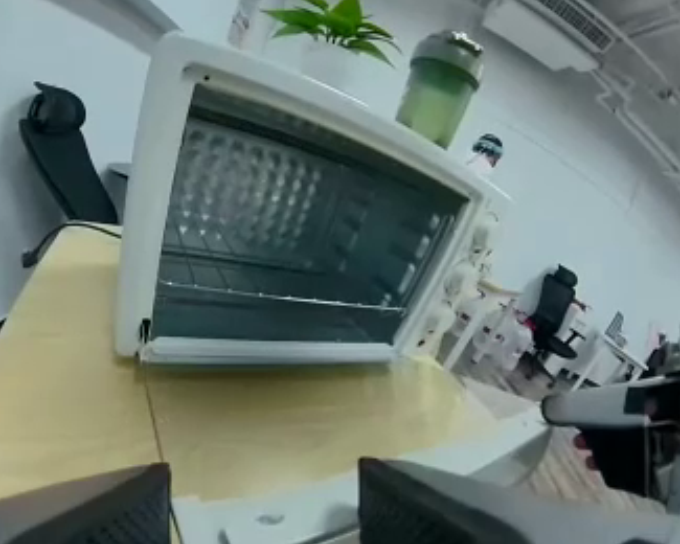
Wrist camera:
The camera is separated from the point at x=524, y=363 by 347.2 cm.
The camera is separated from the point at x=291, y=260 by 55.9 cm.
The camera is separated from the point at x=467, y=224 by 38.1 cm.
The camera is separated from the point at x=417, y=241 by 42.3 cm.
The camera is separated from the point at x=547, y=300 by 340.2 cm.
